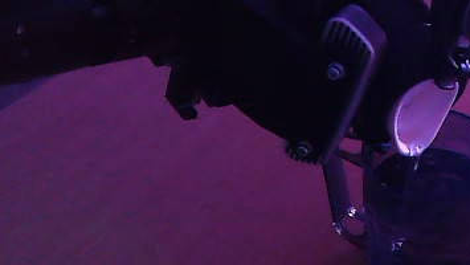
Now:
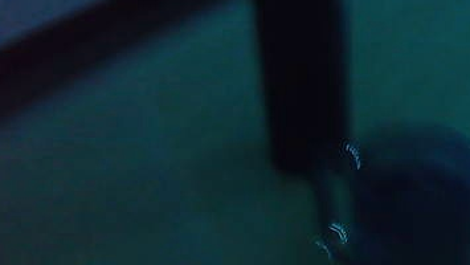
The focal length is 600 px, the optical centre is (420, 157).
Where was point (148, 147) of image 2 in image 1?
[160, 115]
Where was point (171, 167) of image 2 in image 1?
[183, 137]
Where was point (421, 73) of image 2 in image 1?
hidden
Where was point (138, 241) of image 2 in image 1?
[150, 214]
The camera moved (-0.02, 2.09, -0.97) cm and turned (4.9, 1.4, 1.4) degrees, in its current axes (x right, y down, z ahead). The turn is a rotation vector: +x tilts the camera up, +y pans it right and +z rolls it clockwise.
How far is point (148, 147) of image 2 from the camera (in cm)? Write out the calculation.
In image 1: (160, 115)
Lens distortion: small
With the camera's turn undone = (160, 115) rotated by (-4.9, -1.4, -1.4) degrees = (143, 173)
Disparity in y = 173 − 147 = 26 px
Pixels from centre = 173 − 157 = 16 px
Depth = (focal length × move down − pixels from centre × move ahead) ÷ disparity = (600 × 2.09 − 16 × (-0.97)) ÷ 26 = (1254 − (-15.52)) ÷ 26 = 1269.52 ÷ 26 = 48.8 cm
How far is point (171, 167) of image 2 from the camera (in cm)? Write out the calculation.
In image 1: (183, 137)
Lens distortion: small
With the camera's turn undone = (183, 137) rotated by (-4.9, -1.4, -1.4) degrees = (166, 194)
Disparity in y = 194 − 167 = 27 px
Pixels from centre = 194 − 157 = 37 px
Depth = (focal length × move down − pixels from centre × move ahead) ÷ disparity = (600 × 2.09 − 37 × (-0.97)) ÷ 27 = (1254 − (-35.89)) ÷ 27 = 1289.89 ÷ 27 = 47.8 cm
